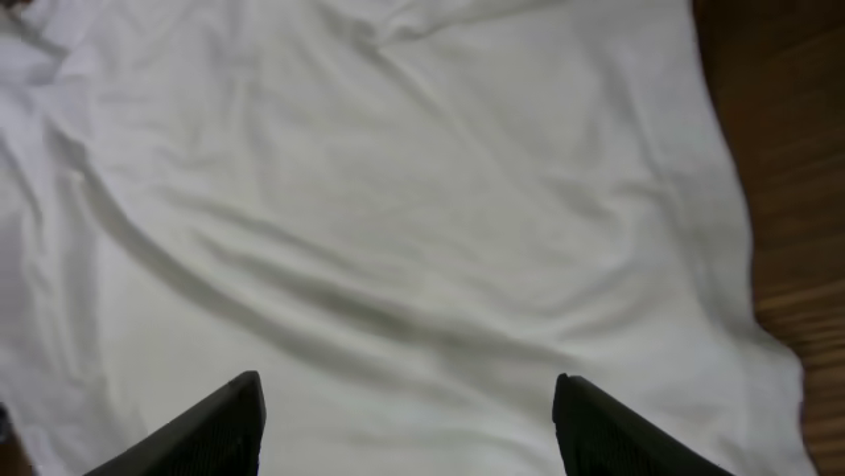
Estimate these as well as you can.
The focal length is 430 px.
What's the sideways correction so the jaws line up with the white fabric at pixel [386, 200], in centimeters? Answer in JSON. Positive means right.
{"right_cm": -1.9}
